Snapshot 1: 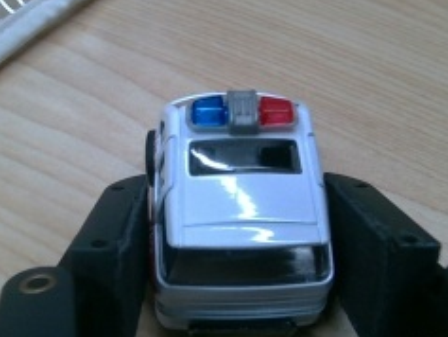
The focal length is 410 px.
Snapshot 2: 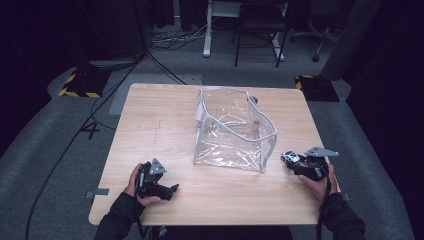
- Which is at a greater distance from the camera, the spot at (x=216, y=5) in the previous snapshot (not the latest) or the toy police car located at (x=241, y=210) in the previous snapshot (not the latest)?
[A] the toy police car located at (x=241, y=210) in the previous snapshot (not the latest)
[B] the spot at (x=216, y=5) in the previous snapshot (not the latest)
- B
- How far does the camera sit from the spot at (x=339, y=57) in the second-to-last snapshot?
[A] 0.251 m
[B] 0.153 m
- B
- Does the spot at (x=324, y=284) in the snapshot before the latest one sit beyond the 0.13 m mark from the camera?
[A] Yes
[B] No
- B
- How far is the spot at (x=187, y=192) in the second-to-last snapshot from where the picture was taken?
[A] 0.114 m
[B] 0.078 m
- B
